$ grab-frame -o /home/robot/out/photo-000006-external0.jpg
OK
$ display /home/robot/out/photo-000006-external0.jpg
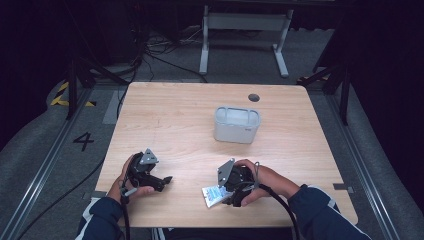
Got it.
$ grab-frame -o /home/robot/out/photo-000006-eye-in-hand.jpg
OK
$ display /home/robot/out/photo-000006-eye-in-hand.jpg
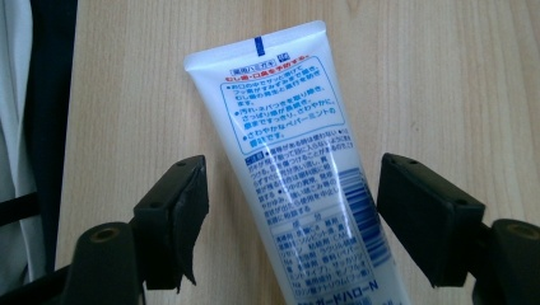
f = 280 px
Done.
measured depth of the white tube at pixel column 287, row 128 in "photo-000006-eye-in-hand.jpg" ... 10 cm
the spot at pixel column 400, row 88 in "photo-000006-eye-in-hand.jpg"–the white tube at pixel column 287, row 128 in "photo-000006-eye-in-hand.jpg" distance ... 7 cm
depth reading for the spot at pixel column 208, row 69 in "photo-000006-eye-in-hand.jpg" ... 11 cm
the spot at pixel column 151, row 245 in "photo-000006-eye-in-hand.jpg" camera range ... 7 cm
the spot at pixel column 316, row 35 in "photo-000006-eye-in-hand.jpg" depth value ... 11 cm
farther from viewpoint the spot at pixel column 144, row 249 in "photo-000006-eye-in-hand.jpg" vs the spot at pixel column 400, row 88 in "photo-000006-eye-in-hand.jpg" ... the spot at pixel column 400, row 88 in "photo-000006-eye-in-hand.jpg"
